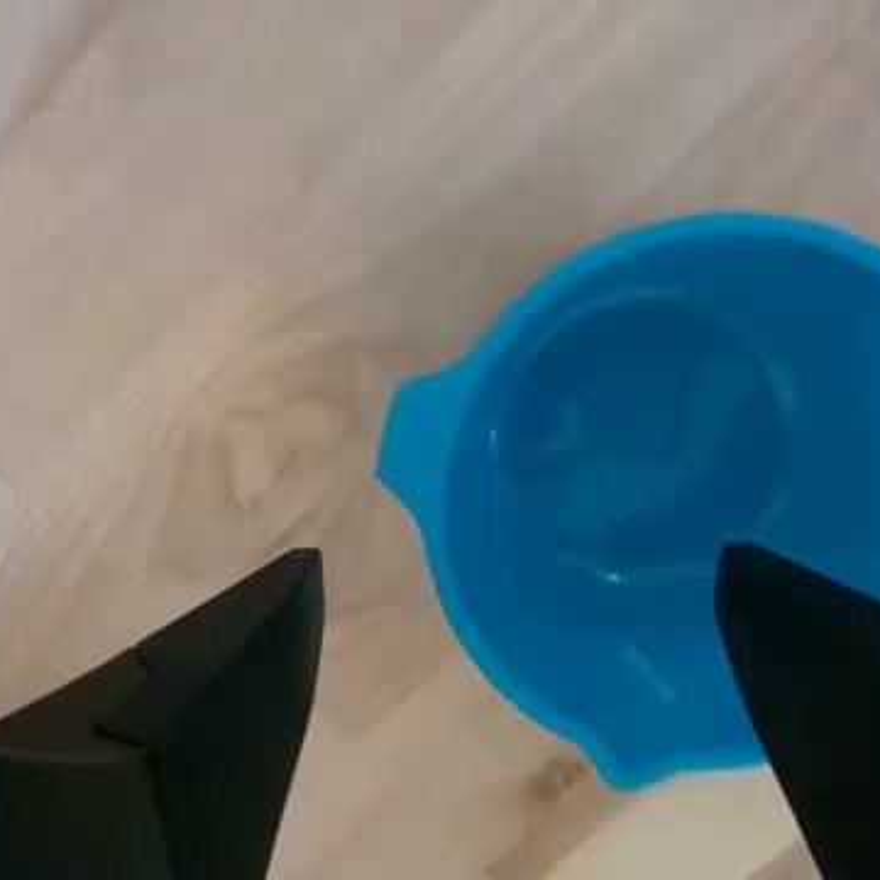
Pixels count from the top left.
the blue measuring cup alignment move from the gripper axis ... 5 cm right, then 1 cm up
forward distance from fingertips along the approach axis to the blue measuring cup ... 6 cm
